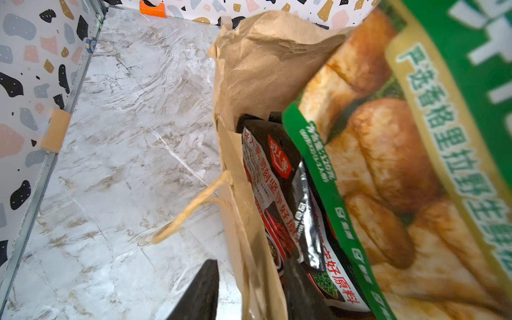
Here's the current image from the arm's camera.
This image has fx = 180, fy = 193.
Prompt: If we only count the gripper's forward direction, how far is the packet @ [400, 134] from the fingertips in meters? Format: JSON
Response: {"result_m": 0.008}

Prompt: Should the end effector go left or right so it's aligned with the packet @ [400, 134]? Format: JSON
Response: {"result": "right"}

Prompt: up/down in my cam frame to face the packet @ [400, 134]
Format: JSON
Response: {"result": "up"}

